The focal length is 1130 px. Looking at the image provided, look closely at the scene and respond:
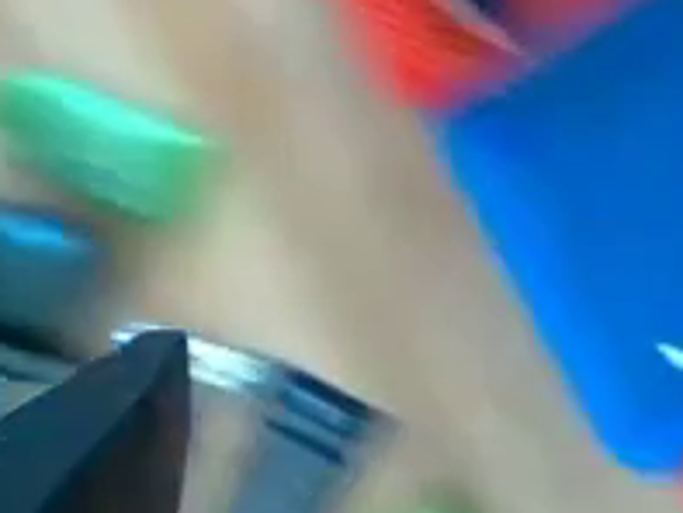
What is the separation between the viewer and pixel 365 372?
1.243 ft

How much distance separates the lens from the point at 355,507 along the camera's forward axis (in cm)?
37.8

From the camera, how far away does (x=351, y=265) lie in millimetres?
383

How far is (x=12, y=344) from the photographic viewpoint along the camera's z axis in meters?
0.410

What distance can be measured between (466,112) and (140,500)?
0.753ft

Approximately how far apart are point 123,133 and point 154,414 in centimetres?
31.5

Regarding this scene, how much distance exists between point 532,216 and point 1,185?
0.233 meters

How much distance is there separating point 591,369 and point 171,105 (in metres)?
0.200

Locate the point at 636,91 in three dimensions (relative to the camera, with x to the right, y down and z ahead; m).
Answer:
(0.090, -0.050, 0.339)

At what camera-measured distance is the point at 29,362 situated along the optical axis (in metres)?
0.405

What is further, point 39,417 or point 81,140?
point 81,140

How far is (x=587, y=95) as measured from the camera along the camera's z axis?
0.336 metres

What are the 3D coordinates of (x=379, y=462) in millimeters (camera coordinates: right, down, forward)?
(13, 67, 375)

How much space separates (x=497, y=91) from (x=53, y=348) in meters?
0.198

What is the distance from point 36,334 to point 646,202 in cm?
21.6

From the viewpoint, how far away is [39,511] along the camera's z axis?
2.85 inches

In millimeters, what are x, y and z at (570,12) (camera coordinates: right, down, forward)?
(72, -77, 349)

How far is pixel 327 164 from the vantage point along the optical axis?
38.8 cm

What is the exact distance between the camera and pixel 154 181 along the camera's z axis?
401mm
